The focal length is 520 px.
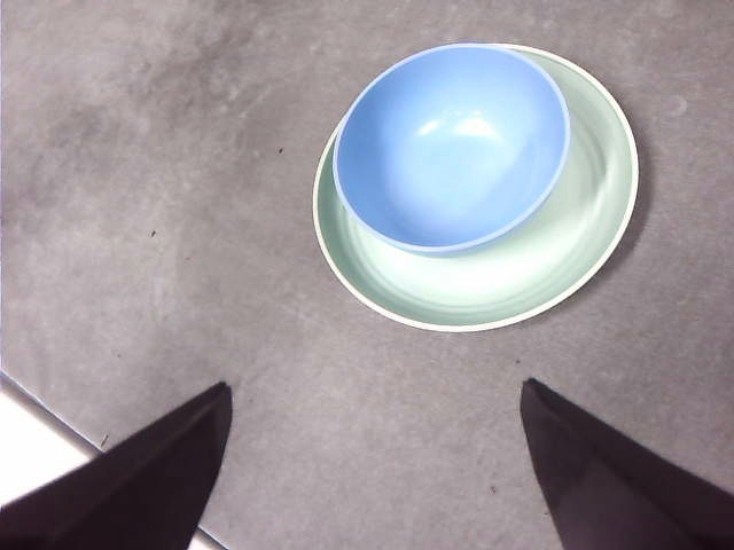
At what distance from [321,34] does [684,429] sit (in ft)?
1.264

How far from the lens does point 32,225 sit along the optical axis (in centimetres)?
46.1

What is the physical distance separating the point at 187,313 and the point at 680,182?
33.9 centimetres

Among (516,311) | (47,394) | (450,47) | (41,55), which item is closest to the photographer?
(516,311)

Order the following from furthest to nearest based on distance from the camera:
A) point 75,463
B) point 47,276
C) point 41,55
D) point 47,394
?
point 41,55
point 47,276
point 47,394
point 75,463

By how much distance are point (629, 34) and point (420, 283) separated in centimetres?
22.3

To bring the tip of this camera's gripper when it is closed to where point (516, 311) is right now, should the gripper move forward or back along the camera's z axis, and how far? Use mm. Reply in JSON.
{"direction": "forward", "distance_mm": 172}

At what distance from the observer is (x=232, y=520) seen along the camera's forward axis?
0.321 m

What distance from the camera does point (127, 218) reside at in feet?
1.411

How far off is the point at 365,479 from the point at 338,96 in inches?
11.10

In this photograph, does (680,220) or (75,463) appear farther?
(75,463)

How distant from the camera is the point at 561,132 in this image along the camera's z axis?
0.291 m

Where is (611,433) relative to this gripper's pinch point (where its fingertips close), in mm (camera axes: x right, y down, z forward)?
(41, -1, -30)

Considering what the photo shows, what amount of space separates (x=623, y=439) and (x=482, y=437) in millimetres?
214

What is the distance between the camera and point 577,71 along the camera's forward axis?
0.327m

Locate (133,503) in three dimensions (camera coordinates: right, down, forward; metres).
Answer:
(-0.038, 0.036, 0.082)

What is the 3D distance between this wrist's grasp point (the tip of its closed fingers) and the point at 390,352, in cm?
20.6

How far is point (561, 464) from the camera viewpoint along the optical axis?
0.100 meters

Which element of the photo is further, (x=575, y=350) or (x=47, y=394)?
(x=47, y=394)

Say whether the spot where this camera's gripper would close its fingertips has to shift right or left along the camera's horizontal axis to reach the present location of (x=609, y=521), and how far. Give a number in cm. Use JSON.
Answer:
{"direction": "right", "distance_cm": 3.7}

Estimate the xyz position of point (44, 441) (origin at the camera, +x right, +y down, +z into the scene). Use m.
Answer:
(-0.242, 0.123, 0.378)

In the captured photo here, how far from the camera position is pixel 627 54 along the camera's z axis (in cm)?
34.9

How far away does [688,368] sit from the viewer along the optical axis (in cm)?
27.6

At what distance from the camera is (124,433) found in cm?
36.3

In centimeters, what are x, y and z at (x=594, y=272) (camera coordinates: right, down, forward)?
(12.0, -0.1, 28.4)

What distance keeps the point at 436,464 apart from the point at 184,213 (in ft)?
0.891
